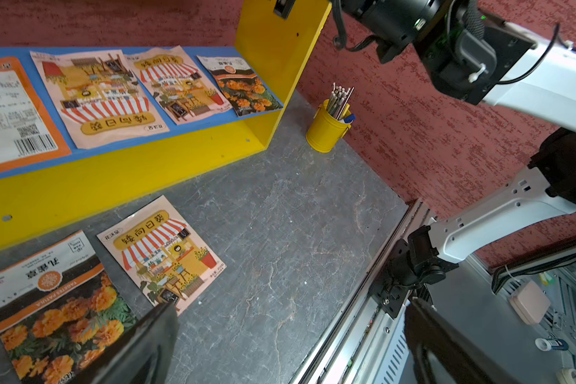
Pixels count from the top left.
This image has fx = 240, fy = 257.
How far in front of the tool tip does the marigold packet seen at [52, 297] sit along the gripper's pointing direction, ignoring sideways offset? Use cm.
15.1

How far forward must the end effector still travel before its fingertips draw even with the shop-front packet seen at [161, 253]? Use cm.
23.8

What's the horizontal offset of the marigold packet seen at [52, 297] from the tool tip in this view? Use cm. Positive means left.
+31.3

Where is the shop-front packet seen at [161, 253] left-right relative to the gripper fingers, and how far? Use cm. Positive means left.
+21.2

